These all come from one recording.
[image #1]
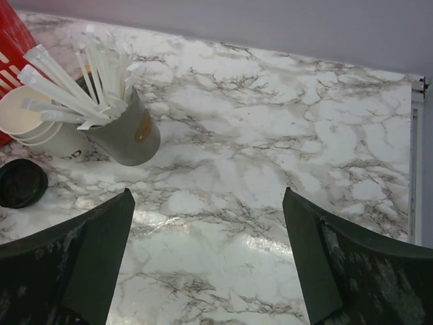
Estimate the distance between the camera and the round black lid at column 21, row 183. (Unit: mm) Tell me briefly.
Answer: I'd estimate 498 mm.
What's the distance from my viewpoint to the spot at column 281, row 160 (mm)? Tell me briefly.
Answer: That's 504 mm.
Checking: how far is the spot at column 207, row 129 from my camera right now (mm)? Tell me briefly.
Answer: 535 mm, roughly.
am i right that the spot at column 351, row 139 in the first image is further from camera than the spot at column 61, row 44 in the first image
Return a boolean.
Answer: False
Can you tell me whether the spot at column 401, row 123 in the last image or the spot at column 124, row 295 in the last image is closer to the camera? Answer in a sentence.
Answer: The spot at column 124, row 295 in the last image is closest.
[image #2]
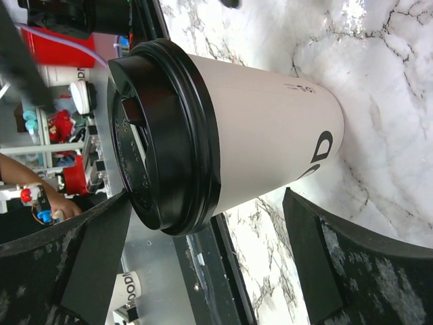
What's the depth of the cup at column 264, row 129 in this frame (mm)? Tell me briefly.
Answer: I'd estimate 114 mm.
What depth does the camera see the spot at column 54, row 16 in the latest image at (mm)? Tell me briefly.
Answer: Estimated at 341 mm.
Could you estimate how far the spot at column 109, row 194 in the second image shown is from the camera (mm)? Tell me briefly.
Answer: About 774 mm.
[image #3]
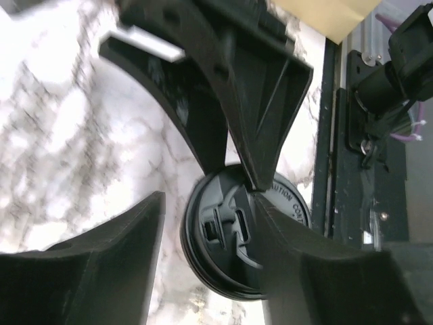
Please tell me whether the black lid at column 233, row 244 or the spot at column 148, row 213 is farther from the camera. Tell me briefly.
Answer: Probably the black lid at column 233, row 244.
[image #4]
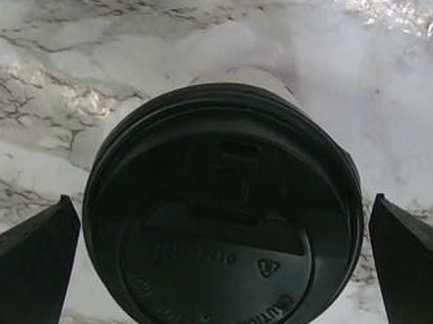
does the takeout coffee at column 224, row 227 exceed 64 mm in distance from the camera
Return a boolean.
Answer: True
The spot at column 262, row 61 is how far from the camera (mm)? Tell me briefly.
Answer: The spot at column 262, row 61 sits about 254 mm away.
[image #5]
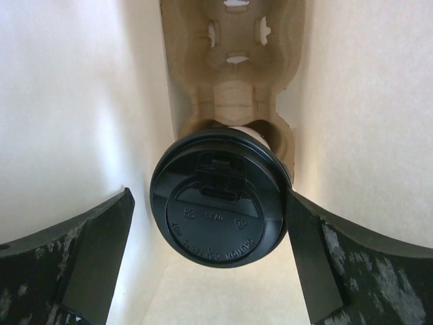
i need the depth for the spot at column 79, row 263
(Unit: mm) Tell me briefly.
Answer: Depth: 93 mm.
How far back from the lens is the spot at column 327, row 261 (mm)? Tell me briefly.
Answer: Approximately 92 mm.
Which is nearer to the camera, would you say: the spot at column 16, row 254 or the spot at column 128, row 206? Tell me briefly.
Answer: The spot at column 16, row 254 is nearer.
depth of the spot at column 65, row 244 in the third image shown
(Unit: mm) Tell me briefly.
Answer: That's 79 mm.
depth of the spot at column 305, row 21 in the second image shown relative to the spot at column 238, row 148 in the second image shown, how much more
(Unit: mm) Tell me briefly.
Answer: Around 69 mm deeper.
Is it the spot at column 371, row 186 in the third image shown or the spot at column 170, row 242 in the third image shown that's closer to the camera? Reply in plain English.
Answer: the spot at column 170, row 242 in the third image shown
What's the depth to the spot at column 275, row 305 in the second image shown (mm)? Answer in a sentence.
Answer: The spot at column 275, row 305 in the second image shown sits about 240 mm away.
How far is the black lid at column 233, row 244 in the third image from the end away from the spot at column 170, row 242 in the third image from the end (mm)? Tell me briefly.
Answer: Close to 124 mm.
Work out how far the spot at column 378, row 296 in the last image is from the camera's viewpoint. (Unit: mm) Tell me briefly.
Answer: The depth is 63 mm.
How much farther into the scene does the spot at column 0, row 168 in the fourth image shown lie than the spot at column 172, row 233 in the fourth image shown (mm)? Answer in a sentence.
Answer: The spot at column 0, row 168 in the fourth image shown sits 131 mm further back.
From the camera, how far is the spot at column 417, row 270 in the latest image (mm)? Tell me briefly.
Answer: About 50 mm.
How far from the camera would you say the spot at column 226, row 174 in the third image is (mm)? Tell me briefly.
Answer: The depth is 174 mm.
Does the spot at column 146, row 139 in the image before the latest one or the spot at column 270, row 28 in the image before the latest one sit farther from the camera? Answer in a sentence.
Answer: I'd go with the spot at column 270, row 28 in the image before the latest one.
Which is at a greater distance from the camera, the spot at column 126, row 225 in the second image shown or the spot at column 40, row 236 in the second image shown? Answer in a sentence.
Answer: The spot at column 126, row 225 in the second image shown is the more distant one.
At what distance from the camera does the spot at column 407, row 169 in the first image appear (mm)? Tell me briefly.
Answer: 485 mm from the camera.
